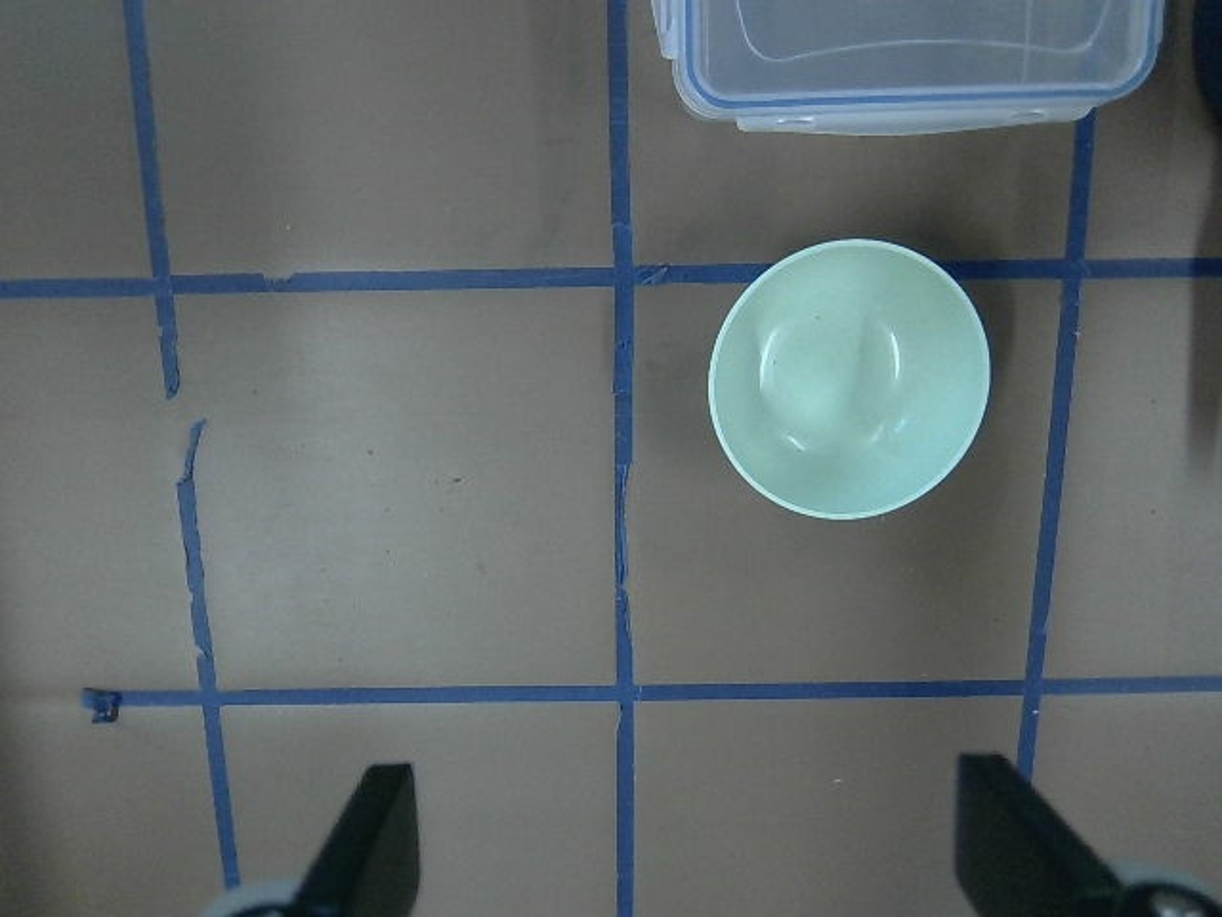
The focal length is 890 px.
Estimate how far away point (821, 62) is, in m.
0.374
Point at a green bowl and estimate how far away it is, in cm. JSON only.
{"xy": [850, 358], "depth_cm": 46.9}
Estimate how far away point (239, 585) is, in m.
0.503
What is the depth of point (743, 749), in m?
0.526
